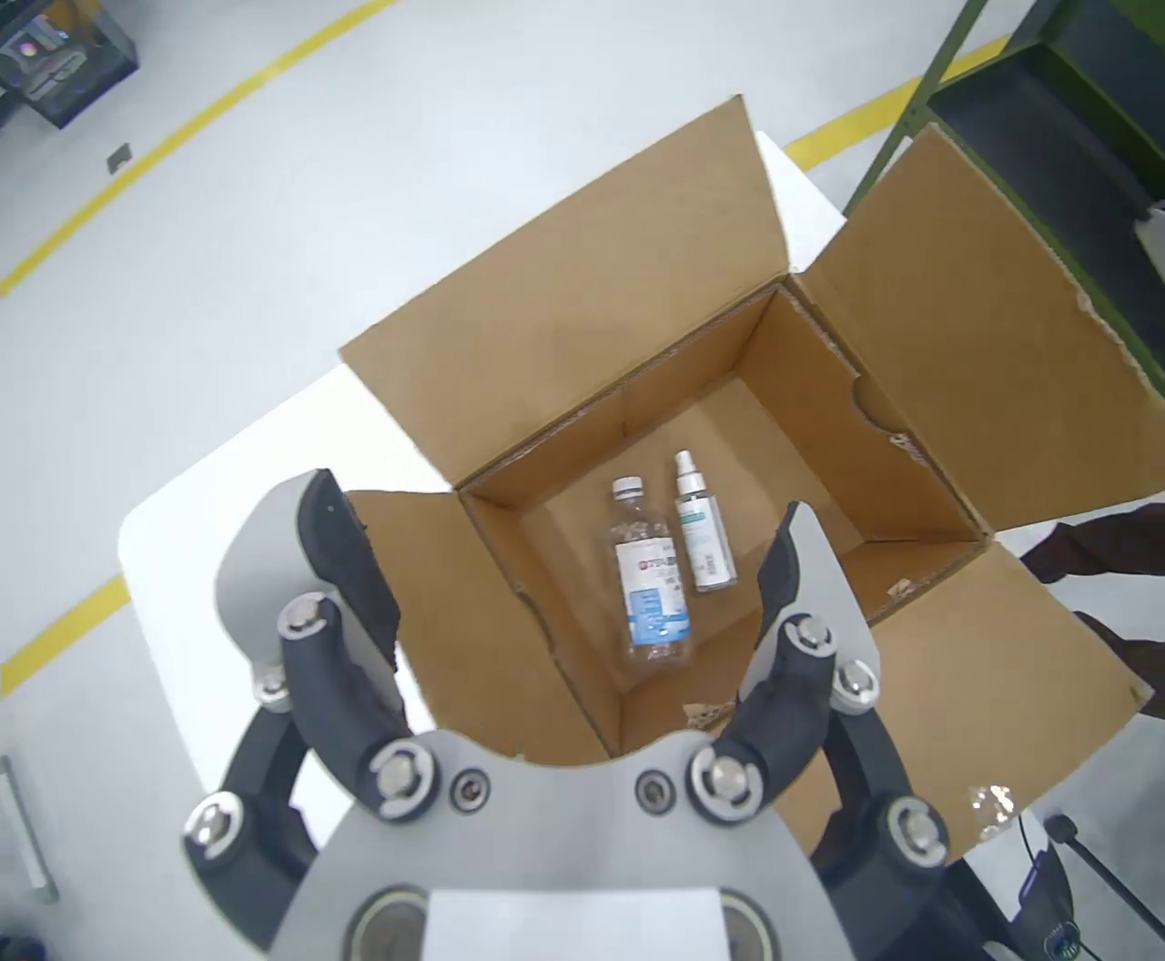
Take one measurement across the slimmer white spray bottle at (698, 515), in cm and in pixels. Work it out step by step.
Physical size ≈ 14.0 cm
Edge pixels: (682, 451), (718, 589)
Size in pixels = √((718 − 682)² + (589 − 451)²) = 143 px
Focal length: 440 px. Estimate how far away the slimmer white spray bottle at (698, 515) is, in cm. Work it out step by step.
Distance from the camera = focal length × physical size ÷ size in pixels = 440 × 14.0 ÷ 143 = 43.1 cm
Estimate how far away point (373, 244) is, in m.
1.29
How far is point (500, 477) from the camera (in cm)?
35.5
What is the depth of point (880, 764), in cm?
7.3
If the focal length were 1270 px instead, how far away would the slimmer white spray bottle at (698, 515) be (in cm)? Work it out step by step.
Distance from the camera = focal length × physical size ÷ size in pixels = 1270 × 14.0 ÷ 143 = 124.3 cm
